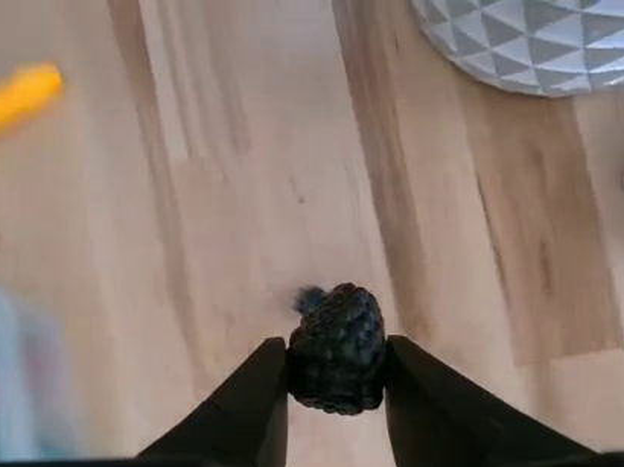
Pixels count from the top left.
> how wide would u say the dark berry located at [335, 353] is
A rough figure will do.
2 centimeters
